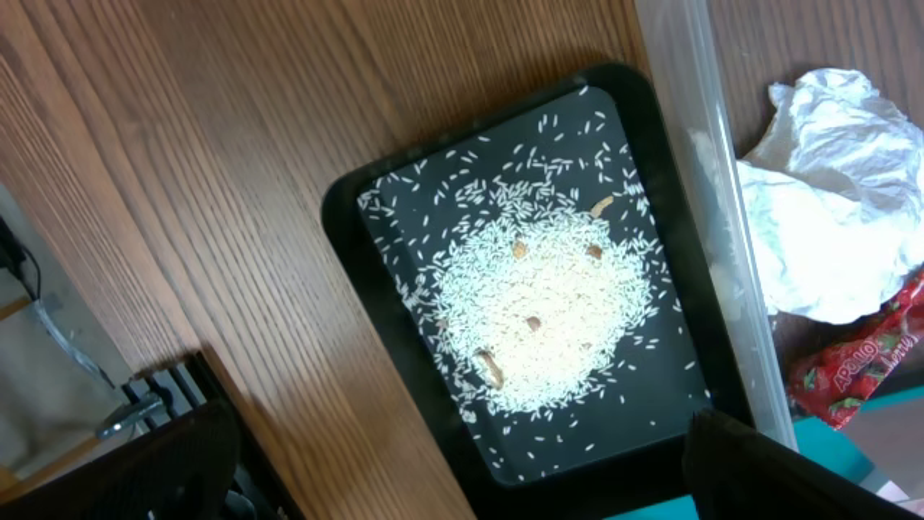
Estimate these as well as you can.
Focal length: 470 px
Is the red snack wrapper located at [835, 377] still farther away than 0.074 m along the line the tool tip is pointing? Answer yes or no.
yes
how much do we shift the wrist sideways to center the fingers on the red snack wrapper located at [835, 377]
right 0.223 m
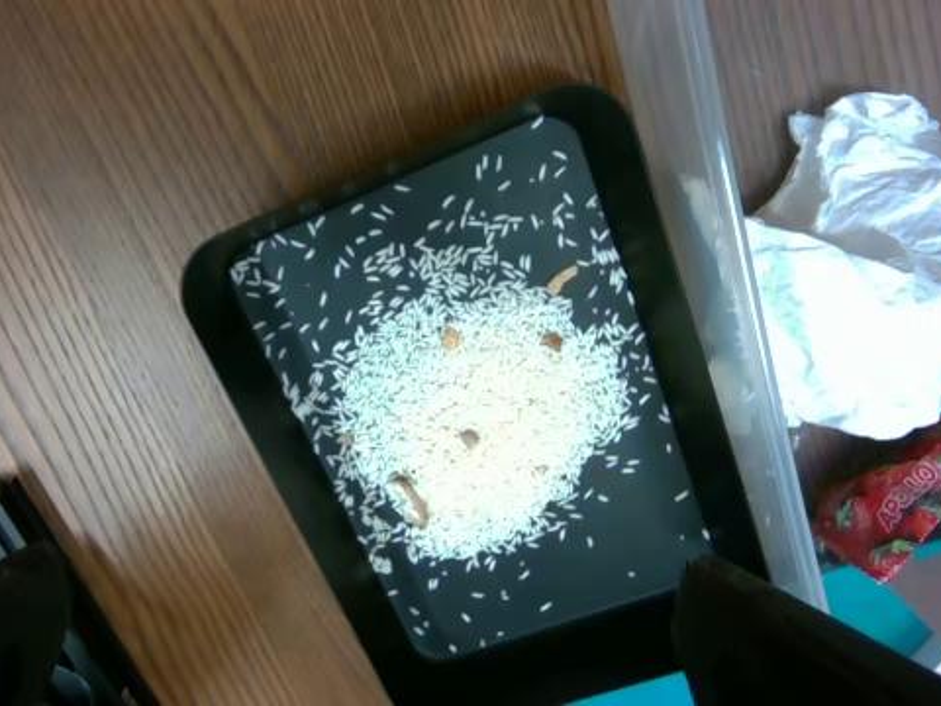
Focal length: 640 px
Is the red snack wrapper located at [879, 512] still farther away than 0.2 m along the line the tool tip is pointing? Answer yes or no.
no
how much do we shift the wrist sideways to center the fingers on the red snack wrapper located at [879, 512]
right 0.223 m
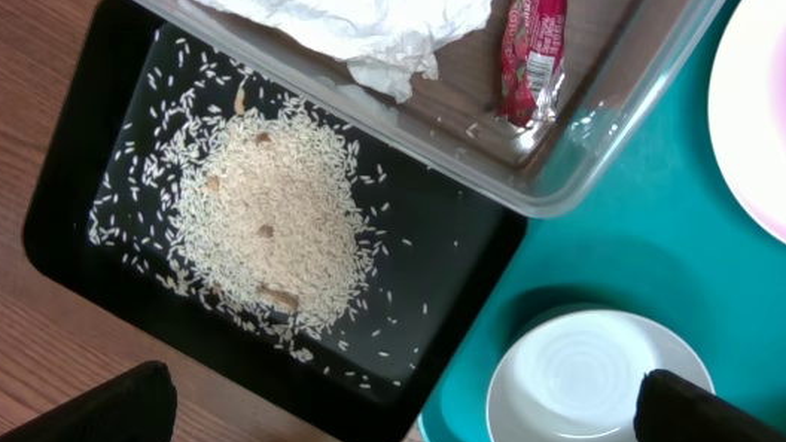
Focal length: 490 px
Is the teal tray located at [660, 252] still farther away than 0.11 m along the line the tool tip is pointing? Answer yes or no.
yes
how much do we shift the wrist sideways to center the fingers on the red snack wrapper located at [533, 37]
right 0.061 m
